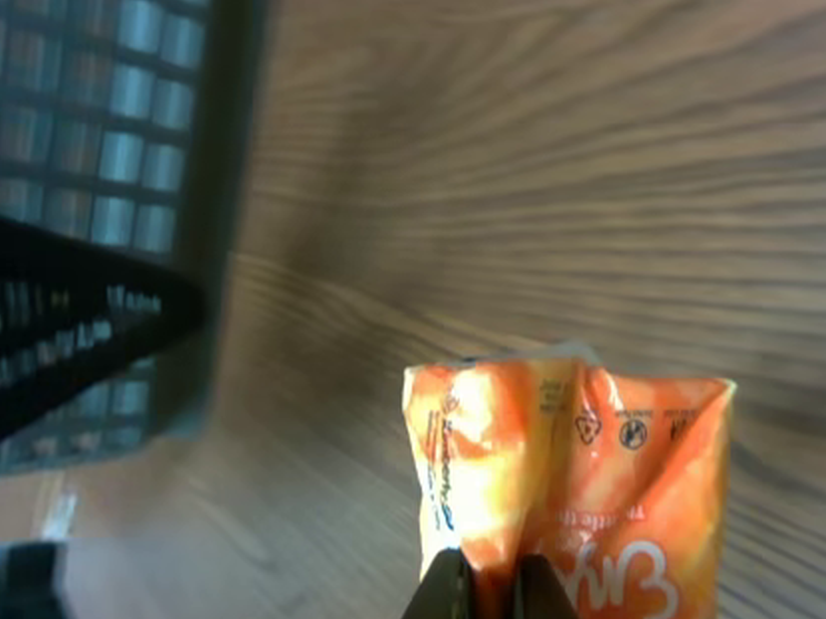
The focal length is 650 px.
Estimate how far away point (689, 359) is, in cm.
19.1
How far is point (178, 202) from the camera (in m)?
0.399
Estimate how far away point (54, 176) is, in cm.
35.0
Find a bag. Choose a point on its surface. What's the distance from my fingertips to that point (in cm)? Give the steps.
Where the fingertips would meet: at (500, 588), depth ≈ 9.5 cm
Bag: at (572, 454), depth ≈ 9.7 cm
Forward = object depth − fingertip depth = 9.7 − 9.5 = 0.2 cm
Right of the fingertips ≈ 1.1 cm
Down from the fingertips ≈ -1.9 cm
Straight-line distance = √(forward² + right² + down²) = √(0.2² + 1.1² + (-1.9)²) = 2.2 cm
